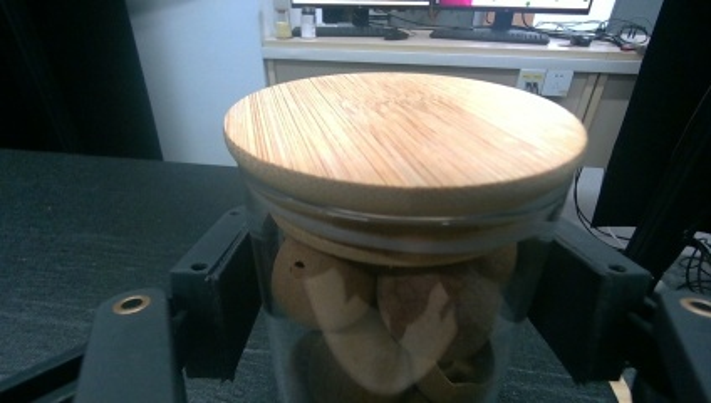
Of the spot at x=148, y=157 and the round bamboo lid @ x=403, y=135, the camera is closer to the round bamboo lid @ x=403, y=135.
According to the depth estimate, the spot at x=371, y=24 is 1.52 m from the camera.
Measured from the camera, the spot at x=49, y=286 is 0.43 m away.
